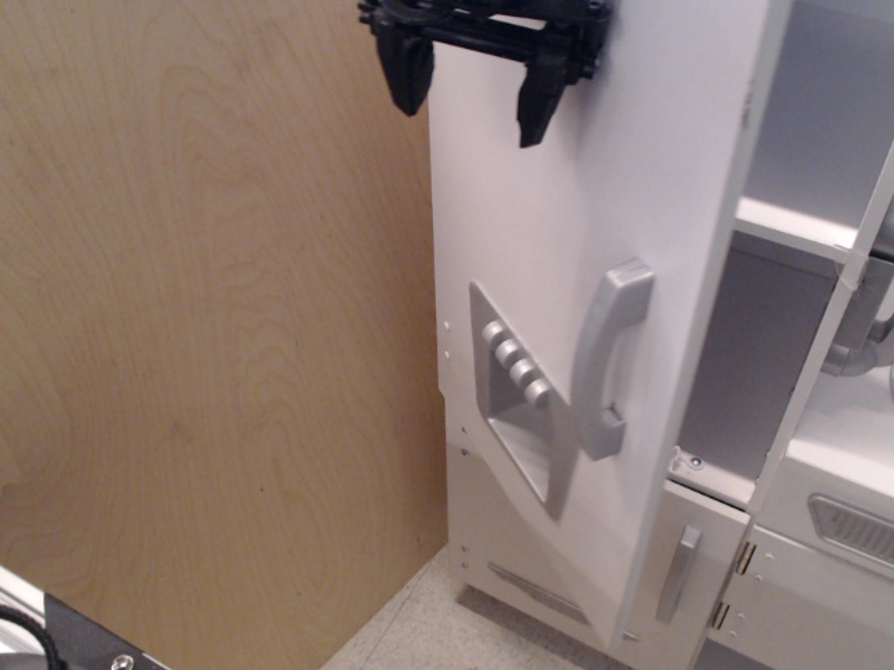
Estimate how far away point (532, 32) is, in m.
0.339
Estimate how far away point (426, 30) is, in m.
0.348
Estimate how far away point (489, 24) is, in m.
0.342
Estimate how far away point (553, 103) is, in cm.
34.4
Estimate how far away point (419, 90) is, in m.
0.382
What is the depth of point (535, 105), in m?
0.346
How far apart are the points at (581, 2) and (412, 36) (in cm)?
7.0
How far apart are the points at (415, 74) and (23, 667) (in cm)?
26.9
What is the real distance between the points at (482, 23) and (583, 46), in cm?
4.3
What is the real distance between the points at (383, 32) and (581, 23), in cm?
8.2
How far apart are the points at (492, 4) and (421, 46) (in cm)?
5.7
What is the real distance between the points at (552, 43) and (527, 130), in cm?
4.1
